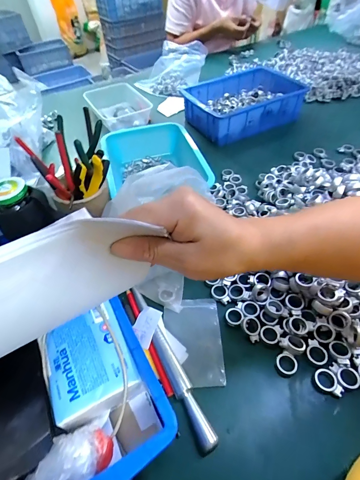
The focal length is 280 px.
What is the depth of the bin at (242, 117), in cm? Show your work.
Endpoints: (186, 122), (306, 86)
Real size ~ 33.6 cm
Size in pixels = sqrt((306 - 186)**2 + (122 - 86)**2) = 125 px
Depth = focal length * real size / size in pixels = 280 * 33.6 / 125 = 75.3 cm
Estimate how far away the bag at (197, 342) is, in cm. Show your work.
Endpoints: (187, 299), (199, 388)
Real size ~ 12.3 cm
Size in pixels = sqrt((199 - 187)**2 + (388 - 299)**2) = 90 px
Depth = focal length * real size / size in pixels = 280 * 12.3 / 90 = 38.3 cm
